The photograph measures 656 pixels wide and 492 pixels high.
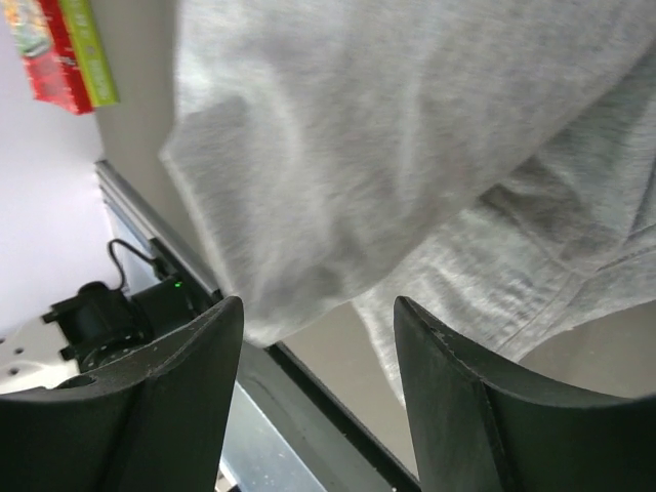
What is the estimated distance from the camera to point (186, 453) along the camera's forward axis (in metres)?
0.087

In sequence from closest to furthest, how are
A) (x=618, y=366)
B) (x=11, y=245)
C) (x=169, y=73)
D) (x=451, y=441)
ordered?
(x=451, y=441) < (x=618, y=366) < (x=169, y=73) < (x=11, y=245)

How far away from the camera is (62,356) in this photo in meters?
0.388

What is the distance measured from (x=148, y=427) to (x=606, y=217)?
147 mm

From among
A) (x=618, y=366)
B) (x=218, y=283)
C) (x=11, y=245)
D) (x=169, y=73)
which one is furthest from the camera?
(x=11, y=245)

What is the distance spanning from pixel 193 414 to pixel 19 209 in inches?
27.52

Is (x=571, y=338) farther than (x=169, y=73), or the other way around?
(x=169, y=73)

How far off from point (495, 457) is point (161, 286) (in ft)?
1.583

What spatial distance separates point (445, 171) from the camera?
0.118 metres

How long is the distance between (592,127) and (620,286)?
0.184 ft

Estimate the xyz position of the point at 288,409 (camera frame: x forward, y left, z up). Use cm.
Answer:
(42.3, 4.2, -16.9)

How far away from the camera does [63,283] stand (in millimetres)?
739

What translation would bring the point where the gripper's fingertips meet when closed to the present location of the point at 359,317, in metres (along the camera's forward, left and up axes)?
(0.118, -0.025, -0.025)

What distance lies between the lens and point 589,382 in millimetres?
163

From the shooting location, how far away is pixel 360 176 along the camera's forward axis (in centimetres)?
12.8

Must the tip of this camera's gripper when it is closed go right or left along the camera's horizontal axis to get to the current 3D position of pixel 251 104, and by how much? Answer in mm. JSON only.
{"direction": "left", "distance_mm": 31}

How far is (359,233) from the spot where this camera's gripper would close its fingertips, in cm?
3.4

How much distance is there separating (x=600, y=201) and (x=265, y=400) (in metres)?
0.412

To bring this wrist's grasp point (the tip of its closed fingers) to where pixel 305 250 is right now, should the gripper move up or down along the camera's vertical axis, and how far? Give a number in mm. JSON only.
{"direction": "up", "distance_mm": 20}

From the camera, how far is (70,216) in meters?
0.678

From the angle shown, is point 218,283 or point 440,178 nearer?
point 440,178

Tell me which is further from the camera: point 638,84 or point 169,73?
point 169,73

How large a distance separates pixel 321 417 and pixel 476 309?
246 mm

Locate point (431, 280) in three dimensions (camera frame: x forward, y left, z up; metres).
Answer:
(0.194, -0.050, -0.015)

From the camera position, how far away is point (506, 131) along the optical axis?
110mm

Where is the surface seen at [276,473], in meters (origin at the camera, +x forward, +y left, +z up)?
(0.538, 0.070, -0.302)

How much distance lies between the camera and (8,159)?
572mm
